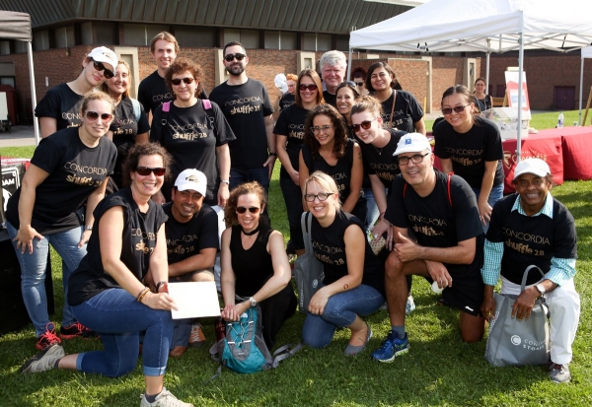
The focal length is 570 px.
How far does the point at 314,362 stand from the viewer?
3.87 m

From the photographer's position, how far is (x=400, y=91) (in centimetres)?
558

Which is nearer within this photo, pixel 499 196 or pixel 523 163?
pixel 523 163

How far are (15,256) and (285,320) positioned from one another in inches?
84.0

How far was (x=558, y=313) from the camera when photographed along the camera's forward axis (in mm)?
3463

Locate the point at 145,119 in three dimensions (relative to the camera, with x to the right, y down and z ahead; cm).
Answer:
(-125, -70, 471)

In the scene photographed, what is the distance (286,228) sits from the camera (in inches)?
292

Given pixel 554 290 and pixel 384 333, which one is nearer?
pixel 554 290

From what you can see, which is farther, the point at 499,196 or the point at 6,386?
the point at 499,196

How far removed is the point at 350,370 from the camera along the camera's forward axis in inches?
148

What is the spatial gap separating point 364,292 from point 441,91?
33684 mm

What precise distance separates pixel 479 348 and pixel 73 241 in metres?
2.96

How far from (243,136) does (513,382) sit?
3.13 m

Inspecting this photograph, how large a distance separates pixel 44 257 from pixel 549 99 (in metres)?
46.8

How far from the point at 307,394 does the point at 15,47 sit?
3049cm

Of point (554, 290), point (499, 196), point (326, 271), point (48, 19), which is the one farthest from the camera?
point (48, 19)

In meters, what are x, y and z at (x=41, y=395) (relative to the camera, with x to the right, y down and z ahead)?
(-1.55, 1.18, 3.48)

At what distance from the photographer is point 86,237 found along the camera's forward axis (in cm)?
405

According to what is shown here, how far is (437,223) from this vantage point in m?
3.87

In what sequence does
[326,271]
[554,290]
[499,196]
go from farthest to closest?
[499,196], [326,271], [554,290]

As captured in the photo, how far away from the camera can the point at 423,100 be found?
34.6 metres

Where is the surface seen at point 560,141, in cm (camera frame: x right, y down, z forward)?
(449, -105, 963)

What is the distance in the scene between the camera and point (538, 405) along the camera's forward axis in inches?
127
